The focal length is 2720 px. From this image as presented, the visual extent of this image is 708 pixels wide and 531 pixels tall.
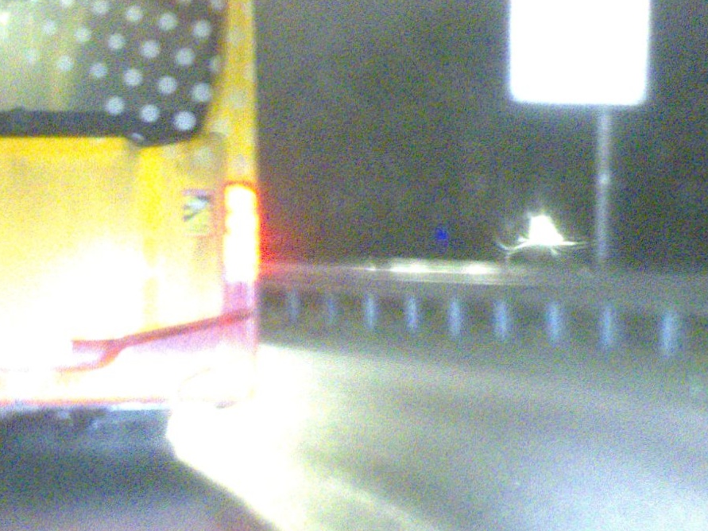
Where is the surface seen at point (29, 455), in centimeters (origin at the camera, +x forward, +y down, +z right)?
(1342, 93, -160)

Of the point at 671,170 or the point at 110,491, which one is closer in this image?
the point at 110,491

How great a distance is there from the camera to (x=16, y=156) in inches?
525

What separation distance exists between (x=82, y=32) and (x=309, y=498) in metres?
2.55

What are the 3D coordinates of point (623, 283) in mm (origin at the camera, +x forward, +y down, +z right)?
(22034, 145, 2180)

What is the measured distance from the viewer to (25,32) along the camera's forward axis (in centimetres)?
1335

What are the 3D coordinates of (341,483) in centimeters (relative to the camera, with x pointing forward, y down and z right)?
(1427, 113, -7)

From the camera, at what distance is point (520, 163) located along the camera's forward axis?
2548 centimetres

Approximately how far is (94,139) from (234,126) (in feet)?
2.27

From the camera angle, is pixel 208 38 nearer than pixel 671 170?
Yes

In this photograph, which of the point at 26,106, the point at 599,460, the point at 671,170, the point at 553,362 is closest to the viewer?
the point at 26,106

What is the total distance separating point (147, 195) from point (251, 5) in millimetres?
1071

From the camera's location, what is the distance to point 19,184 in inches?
524

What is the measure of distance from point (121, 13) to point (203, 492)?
2.41 meters

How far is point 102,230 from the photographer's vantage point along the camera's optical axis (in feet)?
44.0

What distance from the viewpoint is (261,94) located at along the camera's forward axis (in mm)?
13589

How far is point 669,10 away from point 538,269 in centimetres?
272

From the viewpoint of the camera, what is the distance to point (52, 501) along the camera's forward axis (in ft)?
43.8

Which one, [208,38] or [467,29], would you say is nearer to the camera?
[208,38]

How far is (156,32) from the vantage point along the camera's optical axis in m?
13.5

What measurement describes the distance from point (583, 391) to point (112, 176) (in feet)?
25.9

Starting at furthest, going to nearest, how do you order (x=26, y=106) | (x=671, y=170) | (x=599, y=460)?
(x=671, y=170)
(x=599, y=460)
(x=26, y=106)

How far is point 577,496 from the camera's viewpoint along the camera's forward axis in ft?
47.2
